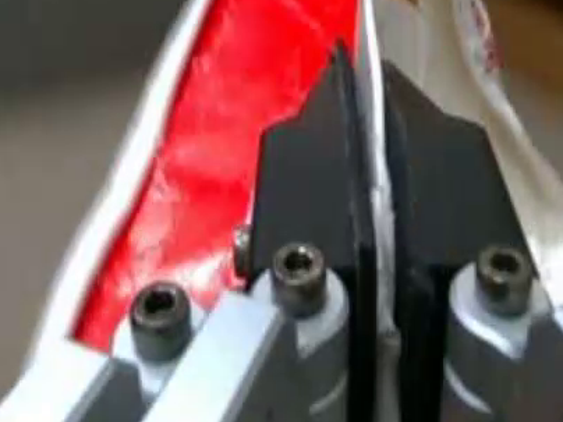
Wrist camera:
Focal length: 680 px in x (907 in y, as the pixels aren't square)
(1) Between the point at (x=101, y=48) and the point at (x=35, y=234), what's closest to the camera? Reply in plain English.
Solution: That's the point at (x=35, y=234).
(2) Tell me the distance from the viewpoint to the point at (x=133, y=34). Reply in plain English.
Solution: Approximately 87.8cm.
(3) Is the point at (x=50, y=106) or is the point at (x=551, y=60) the farther one from the camera? Reply in plain English.
Solution: The farther one is the point at (x=551, y=60).
(4) Please compute the straight-line distance between the point at (x=35, y=234) and the point at (x=50, y=106). Reply in plain English.
Solution: roughly 20.8cm
